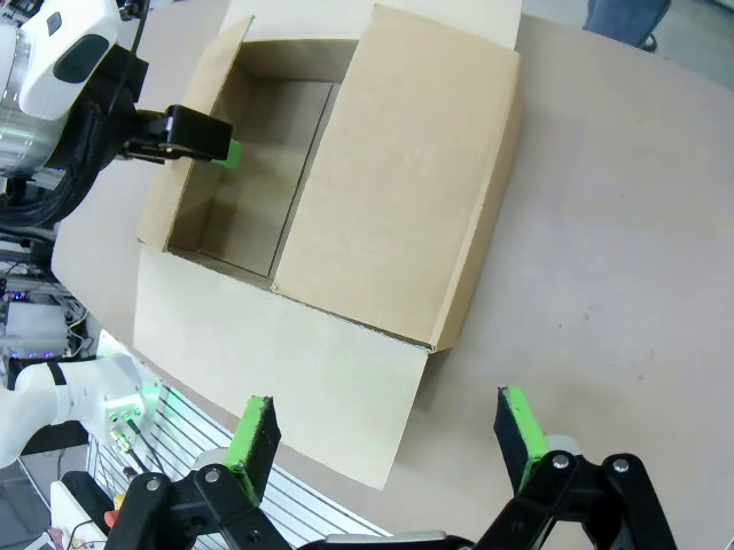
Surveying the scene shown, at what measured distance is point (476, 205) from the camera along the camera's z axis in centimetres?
28.4

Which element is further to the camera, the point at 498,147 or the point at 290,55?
the point at 290,55

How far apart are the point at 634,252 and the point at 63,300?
2421 mm

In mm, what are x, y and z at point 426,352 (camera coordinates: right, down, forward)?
(42, 49, 298)

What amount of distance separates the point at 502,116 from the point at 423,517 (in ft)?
1.254

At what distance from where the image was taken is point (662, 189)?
0.321 m

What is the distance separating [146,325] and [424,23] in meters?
0.418

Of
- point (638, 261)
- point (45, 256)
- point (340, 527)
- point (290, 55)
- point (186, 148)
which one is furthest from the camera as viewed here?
point (45, 256)

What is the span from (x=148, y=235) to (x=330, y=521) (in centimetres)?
49.3

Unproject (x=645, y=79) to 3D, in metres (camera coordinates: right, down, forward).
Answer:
(0.290, -0.215, 0.328)

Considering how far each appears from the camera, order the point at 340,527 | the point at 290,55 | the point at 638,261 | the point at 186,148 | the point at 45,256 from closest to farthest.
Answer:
the point at 186,148, the point at 638,261, the point at 290,55, the point at 340,527, the point at 45,256

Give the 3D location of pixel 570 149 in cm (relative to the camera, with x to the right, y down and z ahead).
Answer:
(19.7, -13.2, 35.8)

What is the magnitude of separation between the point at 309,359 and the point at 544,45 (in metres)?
0.402

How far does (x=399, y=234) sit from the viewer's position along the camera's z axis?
28.6 centimetres

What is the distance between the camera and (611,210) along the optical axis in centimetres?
34.0

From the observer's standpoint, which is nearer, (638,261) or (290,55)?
(638,261)

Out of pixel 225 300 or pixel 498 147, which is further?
pixel 225 300

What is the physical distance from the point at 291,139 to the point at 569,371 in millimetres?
396

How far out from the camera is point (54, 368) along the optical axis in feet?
1.864

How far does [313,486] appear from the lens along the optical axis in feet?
1.402

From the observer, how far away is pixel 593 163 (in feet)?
1.144

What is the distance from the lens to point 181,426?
26.93 inches

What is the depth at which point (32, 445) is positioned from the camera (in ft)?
4.686
